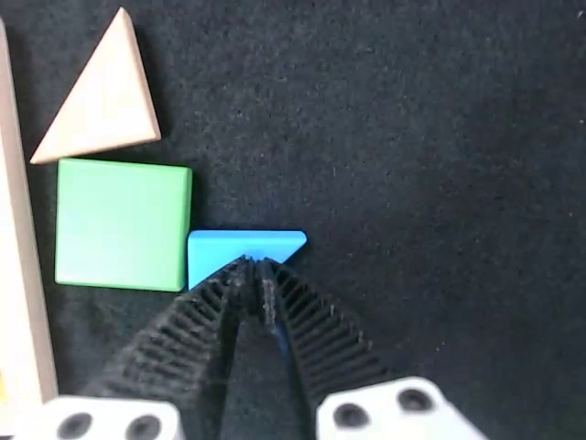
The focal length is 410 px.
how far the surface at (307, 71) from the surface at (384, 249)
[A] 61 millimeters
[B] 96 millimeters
A
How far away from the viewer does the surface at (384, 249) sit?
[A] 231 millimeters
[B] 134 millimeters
B
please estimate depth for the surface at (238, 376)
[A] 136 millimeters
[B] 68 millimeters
A
